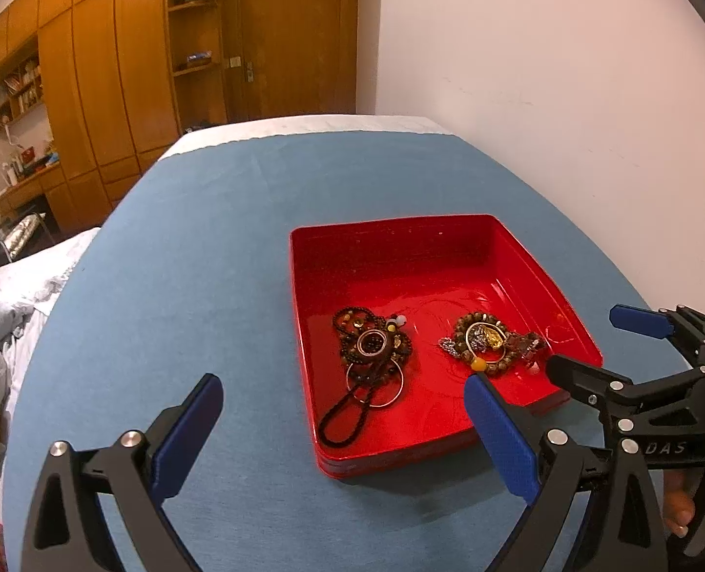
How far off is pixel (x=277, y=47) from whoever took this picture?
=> I'd say 175.8cm.
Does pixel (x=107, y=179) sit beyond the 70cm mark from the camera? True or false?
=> True
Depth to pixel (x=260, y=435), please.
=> 20.8cm from the camera.
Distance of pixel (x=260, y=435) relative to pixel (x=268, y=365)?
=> Estimated: 6.7cm.
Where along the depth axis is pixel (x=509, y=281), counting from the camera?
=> Its depth is about 32.7cm.
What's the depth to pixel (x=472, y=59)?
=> 74.0cm or so.
